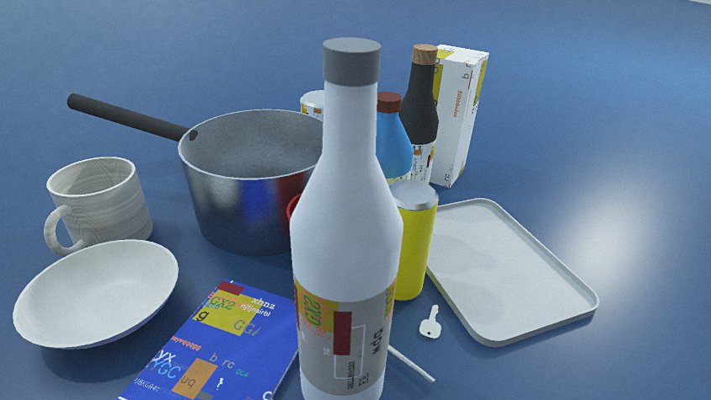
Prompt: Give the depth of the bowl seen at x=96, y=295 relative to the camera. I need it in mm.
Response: 449 mm

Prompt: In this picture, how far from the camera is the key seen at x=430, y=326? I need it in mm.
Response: 429 mm

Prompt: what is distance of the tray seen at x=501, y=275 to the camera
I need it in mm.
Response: 494 mm

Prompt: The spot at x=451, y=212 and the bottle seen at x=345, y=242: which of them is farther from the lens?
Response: the spot at x=451, y=212

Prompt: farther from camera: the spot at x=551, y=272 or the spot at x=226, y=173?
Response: the spot at x=226, y=173

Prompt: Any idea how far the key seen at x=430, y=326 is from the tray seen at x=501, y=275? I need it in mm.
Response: 125 mm

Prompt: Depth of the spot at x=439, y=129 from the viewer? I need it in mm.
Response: 618 mm

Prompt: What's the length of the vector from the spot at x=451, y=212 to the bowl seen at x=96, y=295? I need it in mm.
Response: 459 mm

